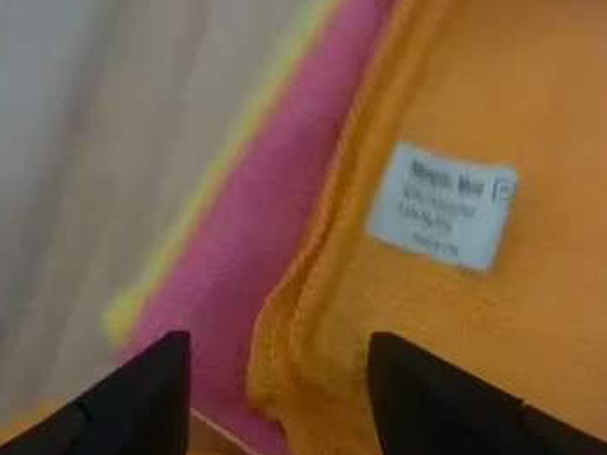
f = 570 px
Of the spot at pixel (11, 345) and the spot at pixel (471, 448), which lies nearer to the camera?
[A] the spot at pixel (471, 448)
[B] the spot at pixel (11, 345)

[A] the spot at pixel (471, 448)

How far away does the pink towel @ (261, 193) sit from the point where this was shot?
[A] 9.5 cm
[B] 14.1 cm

[B] 14.1 cm

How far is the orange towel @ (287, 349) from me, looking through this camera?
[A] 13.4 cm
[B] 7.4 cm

[A] 13.4 cm

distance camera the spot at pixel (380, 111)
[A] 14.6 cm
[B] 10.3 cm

[A] 14.6 cm

